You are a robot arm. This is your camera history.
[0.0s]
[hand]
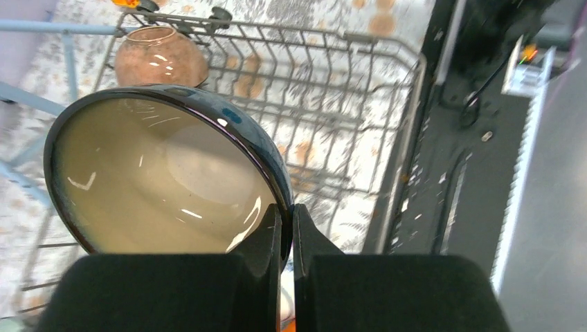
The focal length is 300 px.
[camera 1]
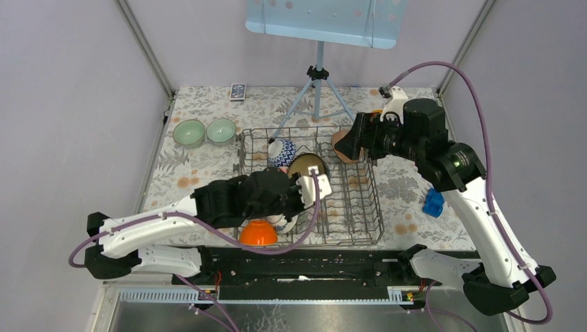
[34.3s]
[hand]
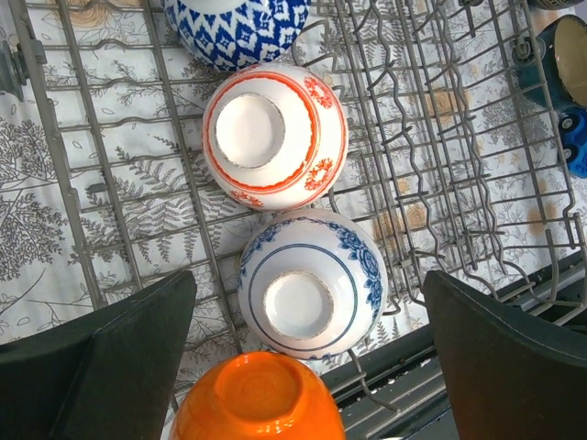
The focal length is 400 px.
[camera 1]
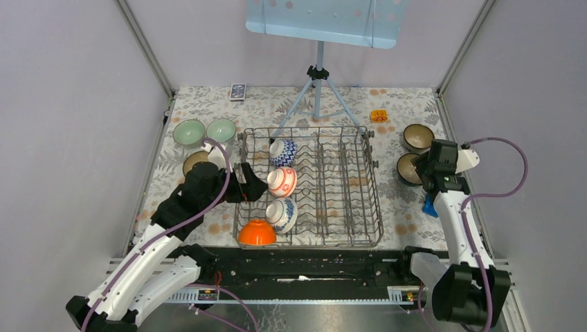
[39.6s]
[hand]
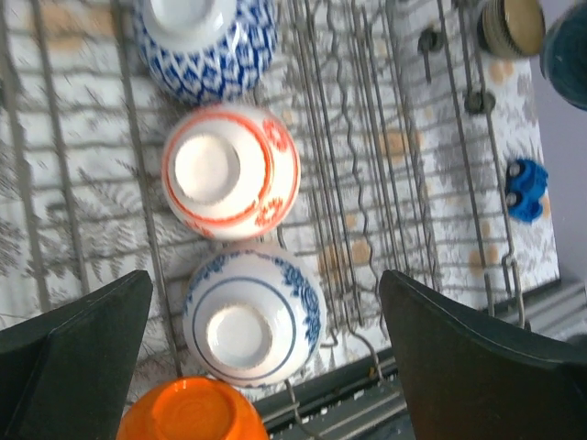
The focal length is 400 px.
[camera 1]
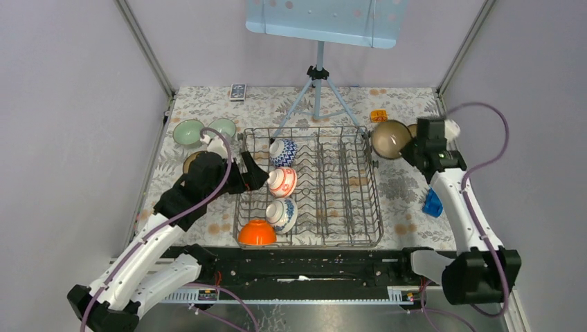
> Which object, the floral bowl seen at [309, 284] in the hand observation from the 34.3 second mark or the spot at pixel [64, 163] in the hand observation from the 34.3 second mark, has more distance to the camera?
The floral bowl seen at [309, 284] in the hand observation from the 34.3 second mark.
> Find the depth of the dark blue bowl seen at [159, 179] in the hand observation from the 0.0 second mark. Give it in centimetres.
Roughly 18.6 centimetres.
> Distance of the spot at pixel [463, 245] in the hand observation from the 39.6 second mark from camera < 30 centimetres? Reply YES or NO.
NO.
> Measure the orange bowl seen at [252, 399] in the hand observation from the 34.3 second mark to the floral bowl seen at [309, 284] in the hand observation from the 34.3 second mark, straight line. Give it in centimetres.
Roughly 7.6 centimetres.
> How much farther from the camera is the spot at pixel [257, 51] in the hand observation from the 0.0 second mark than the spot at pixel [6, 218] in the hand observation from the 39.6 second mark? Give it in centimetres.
21.3 centimetres.
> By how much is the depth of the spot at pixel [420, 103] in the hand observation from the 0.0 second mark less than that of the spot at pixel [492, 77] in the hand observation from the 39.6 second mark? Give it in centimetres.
21.9 centimetres.
